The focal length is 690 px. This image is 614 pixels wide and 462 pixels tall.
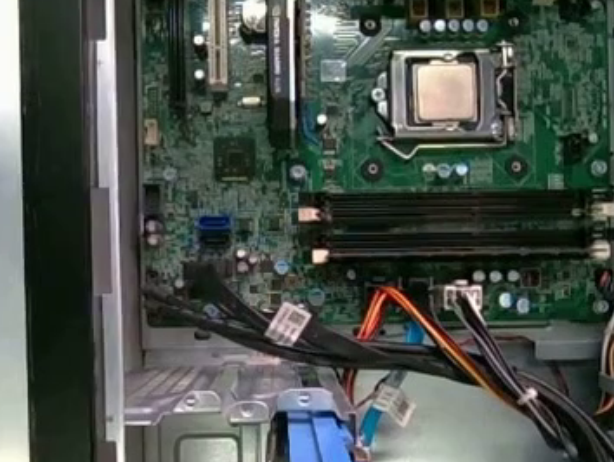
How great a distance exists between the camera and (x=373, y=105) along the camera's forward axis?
367 millimetres

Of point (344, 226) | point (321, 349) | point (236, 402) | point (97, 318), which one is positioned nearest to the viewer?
point (97, 318)

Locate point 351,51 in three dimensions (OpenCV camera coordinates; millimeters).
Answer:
(23, -93, 369)

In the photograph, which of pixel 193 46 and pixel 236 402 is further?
pixel 193 46

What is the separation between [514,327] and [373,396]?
0.325ft

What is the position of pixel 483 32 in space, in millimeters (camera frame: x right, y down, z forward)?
(91, -102, 368)

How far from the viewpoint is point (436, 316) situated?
33.6cm

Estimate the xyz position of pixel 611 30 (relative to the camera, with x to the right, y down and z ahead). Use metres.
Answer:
(0.163, -0.107, 0.384)

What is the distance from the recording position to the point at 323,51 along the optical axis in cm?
36.8

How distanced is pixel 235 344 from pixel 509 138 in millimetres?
180

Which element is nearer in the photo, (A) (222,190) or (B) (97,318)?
(B) (97,318)

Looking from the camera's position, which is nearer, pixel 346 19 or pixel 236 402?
pixel 236 402

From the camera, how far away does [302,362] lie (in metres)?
0.296

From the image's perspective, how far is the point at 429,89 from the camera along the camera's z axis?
36.4 centimetres

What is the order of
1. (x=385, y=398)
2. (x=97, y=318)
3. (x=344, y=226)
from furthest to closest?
(x=344, y=226), (x=385, y=398), (x=97, y=318)

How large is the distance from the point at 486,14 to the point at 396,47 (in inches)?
1.90

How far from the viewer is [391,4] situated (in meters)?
0.371

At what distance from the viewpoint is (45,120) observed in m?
0.200

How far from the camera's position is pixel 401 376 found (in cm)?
31.9

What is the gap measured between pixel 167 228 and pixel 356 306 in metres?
0.106

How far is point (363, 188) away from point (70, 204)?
191 millimetres

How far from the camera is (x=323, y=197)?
34.7 cm

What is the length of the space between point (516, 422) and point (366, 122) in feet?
0.601
